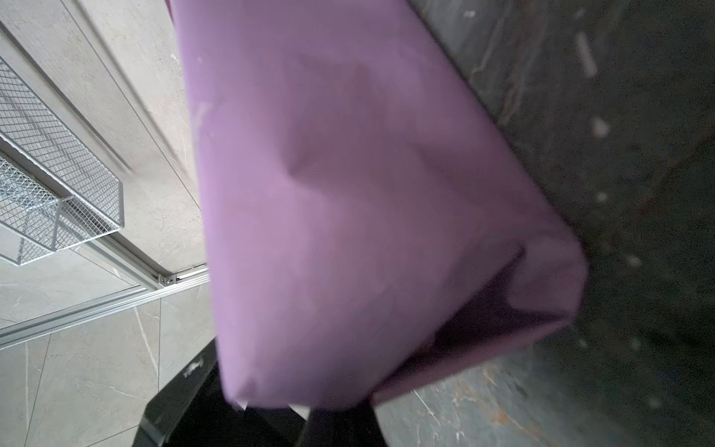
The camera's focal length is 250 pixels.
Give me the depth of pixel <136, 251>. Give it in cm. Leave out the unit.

57.6

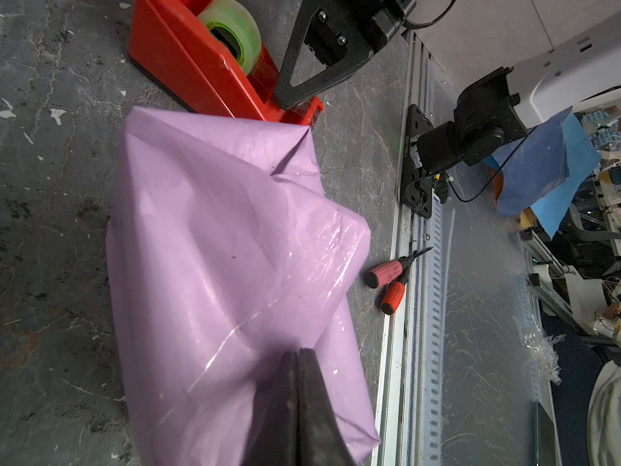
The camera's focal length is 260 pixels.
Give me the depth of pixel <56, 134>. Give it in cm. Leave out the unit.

16.3

